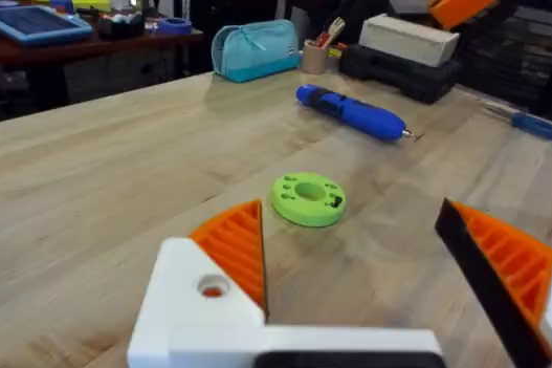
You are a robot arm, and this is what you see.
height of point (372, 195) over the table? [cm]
0.0 cm.

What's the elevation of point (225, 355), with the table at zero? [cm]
21.7 cm.

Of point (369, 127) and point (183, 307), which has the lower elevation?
Point (369, 127).

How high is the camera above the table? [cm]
28.2 cm.

